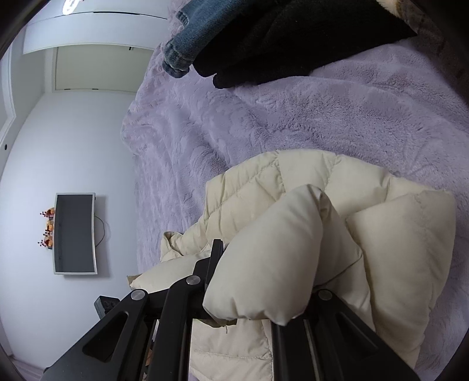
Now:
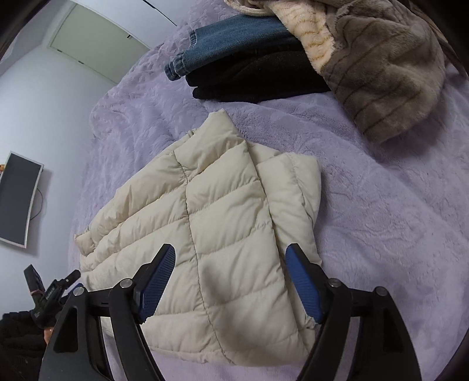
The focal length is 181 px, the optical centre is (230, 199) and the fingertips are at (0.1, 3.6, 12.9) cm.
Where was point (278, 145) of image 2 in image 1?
[378, 153]
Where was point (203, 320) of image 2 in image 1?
out of view
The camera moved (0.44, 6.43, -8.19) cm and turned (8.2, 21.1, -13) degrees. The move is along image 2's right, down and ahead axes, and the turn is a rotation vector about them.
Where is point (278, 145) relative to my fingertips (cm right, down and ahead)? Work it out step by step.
Same point in image 1: (378, 153)
Lens distortion: significant, but it mostly cancels in the depth
Without the rotation = (378, 153) rotated by (-8.2, -21.1, 13) degrees = (291, 207)
Disparity in y = 207 - 145 = 62 px
Pixels from centre = 207 - 199 = 8 px
Depth = (focal length * move down - pixels from centre * move ahead) / disparity = (181 * 6.43 - 8 * (-8.19)) / 62 = (1163.83 - (-65.52)) / 62 = 1229.35 / 62 = 19.8 cm
Right of the camera ≈ 5.6 cm
Down from the camera ≈ -6.2 cm
From the fingertips = (right, down, depth) - fingertips = (5.6, -6.2, 19.8) - (0.1, 3.6, 12.9) = (5.5, -9.8, 6.9) cm
Between the fingers? no
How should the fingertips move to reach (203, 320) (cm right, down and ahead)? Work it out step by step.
Same point in image 1: out of view, so can't triangulate
Depth by eye ≈ 12.9 cm
Right of the camera ≈ -2.3 cm
Down from the camera ≈ 10.3 cm
From the fingertips = (right, down, depth) - fingertips = (-2.3, 10.3, 12.9) - (0.1, 3.6, 12.9) = (-2.4, 6.7, 0.0) cm
Between the fingers? no
